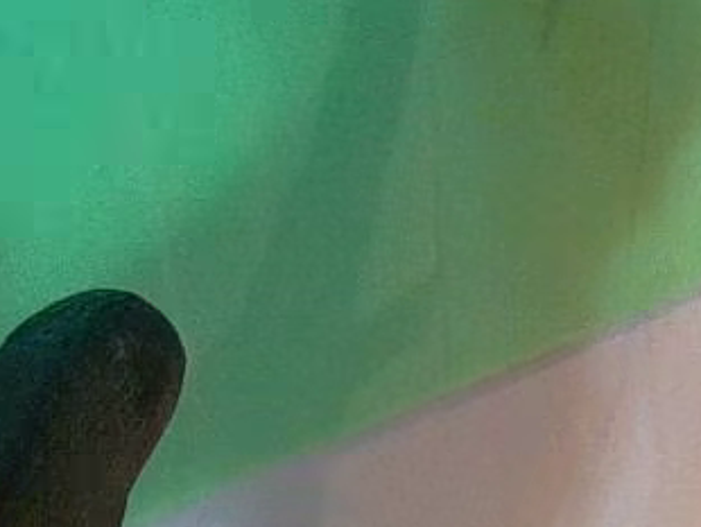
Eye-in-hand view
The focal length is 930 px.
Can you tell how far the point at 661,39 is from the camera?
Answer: Roughly 42.2 cm
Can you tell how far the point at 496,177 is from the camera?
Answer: Roughly 41.4 cm
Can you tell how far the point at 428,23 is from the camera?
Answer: Roughly 35.9 cm
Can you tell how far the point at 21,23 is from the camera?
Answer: Roughly 29.1 cm
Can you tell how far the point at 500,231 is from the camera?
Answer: Roughly 43.0 cm
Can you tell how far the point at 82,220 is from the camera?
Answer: Roughly 33.1 cm
